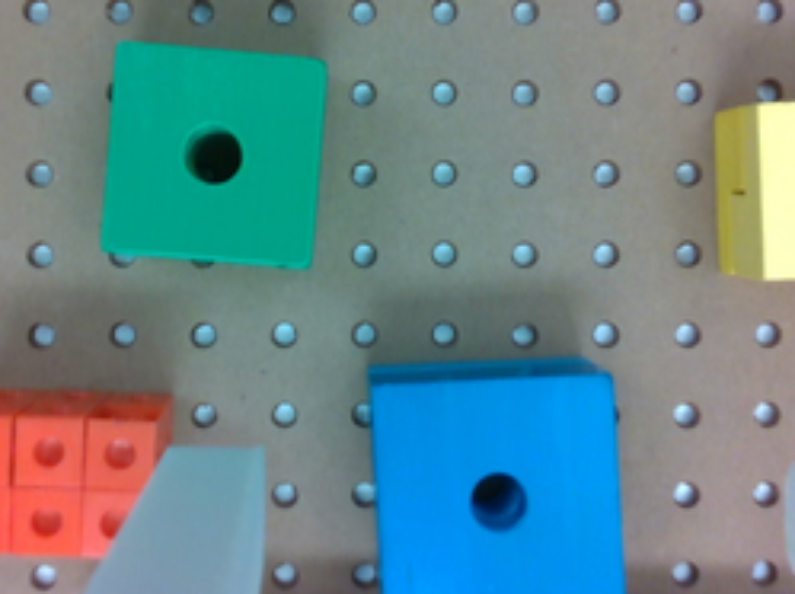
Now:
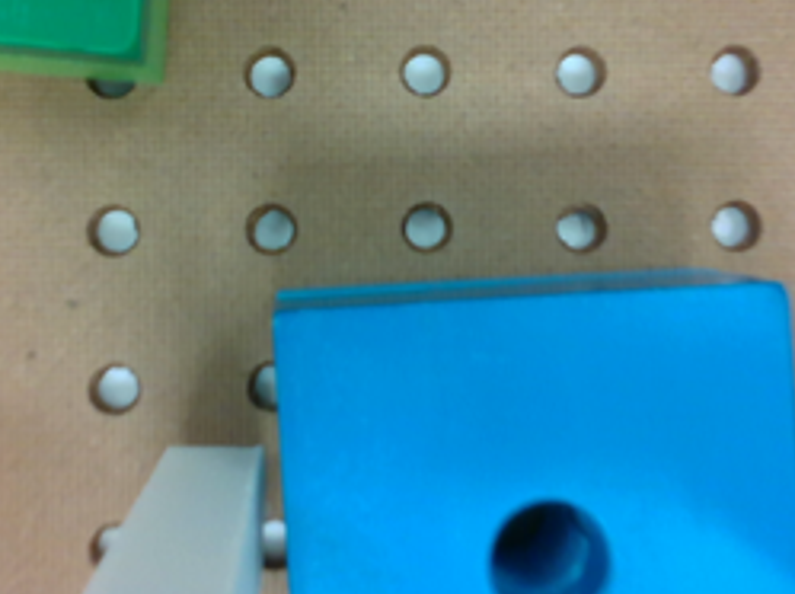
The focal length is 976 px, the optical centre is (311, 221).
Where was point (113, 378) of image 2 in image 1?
[282, 409]
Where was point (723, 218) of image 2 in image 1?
[599, 330]
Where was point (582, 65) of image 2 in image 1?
[526, 249]
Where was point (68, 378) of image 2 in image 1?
[261, 408]
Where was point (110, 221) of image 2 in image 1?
[281, 329]
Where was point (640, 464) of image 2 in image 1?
[541, 458]
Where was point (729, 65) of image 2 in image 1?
[604, 249]
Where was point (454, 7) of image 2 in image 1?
[459, 221]
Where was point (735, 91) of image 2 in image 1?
[607, 263]
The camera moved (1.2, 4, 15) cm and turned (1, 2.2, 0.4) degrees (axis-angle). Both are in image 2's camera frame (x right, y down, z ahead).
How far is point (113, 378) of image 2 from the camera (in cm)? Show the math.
Match in image 1: (282, 409)
Lens distortion: small
Corrected for the turn = (282, 409) rotated by (-1, -2.2, -0.4) degrees = (246, 427)
Disparity in x = 246 − 113 = 133 px
Pixels from centre = 246 − 311 = -65 px
Depth = (focal length × move right − pixels from centre × move ahead) / disparity = (976 × 1.2 − (-65) × 15) / 133 = (1171.2 − (-975)) / 133 = 2146.2 / 133 = 16.1 cm
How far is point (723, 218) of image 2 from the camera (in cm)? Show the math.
Match in image 1: (599, 330)
Lens distortion: small
Corrected for the turn = (599, 330) rotated by (-1, -2.2, -0.4) degrees = (560, 344)
Disparity in x = 560 − 723 = -163 px
Pixels from centre = 560 − 311 = 249 px
Depth = (focal length × move right − pixels from centre × move ahead) / disparity = (976 × 1.2 − 249 × 15) / (-163) = (1171.2 − 3735) / (-163) = -2563.8 / (-163) = 15.7 cm
